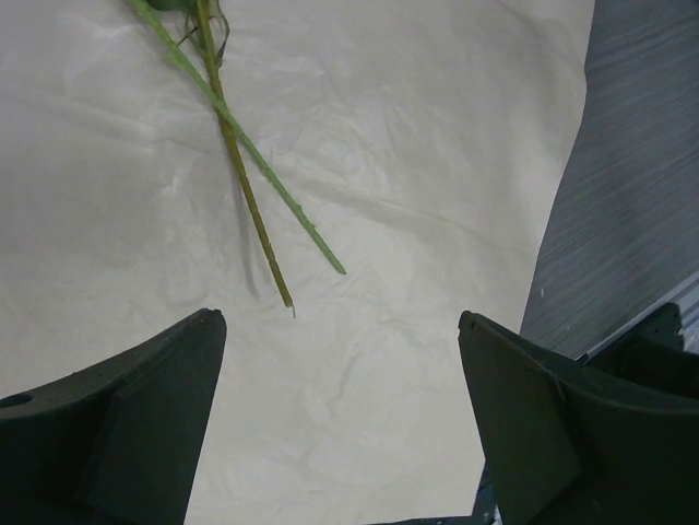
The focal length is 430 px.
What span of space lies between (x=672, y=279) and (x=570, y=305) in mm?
185

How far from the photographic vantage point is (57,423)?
6.3 cm

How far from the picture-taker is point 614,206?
1.522 feet

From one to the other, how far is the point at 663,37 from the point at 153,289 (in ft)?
1.878

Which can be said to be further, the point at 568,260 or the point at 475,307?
the point at 568,260

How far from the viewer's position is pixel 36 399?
0.072m

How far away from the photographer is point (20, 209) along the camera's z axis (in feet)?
0.786

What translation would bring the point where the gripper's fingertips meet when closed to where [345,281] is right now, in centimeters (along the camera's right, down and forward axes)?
(0.0, -0.5, 18.5)

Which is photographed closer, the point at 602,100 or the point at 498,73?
the point at 498,73

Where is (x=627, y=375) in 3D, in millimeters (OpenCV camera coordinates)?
(311, 124, 476)

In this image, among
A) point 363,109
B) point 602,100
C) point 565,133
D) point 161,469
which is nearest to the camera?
point 161,469

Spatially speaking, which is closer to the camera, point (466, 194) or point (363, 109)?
point (363, 109)

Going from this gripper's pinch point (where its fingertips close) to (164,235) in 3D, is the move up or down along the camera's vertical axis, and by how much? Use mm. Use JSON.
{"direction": "up", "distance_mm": 37}

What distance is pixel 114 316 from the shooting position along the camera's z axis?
26.5 centimetres

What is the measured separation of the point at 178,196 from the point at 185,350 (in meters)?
0.189

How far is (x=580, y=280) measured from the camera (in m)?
0.453

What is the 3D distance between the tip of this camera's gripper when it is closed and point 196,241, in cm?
16.9

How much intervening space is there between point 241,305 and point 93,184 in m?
0.119

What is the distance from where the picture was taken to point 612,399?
71mm

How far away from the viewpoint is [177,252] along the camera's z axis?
0.277 meters

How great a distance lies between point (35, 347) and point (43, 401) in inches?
8.86

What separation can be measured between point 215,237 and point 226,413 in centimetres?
12.5

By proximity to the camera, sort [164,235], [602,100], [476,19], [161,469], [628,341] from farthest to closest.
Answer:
[628,341] > [602,100] > [476,19] > [164,235] > [161,469]

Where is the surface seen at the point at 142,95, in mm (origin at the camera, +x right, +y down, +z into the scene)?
(-128, -104, 261)

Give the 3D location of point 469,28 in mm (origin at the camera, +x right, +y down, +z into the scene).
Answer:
(99, -196, 353)

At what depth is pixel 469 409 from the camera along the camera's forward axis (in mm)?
404

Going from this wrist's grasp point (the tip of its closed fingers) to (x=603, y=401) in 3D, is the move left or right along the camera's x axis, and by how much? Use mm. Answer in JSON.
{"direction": "right", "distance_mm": 44}
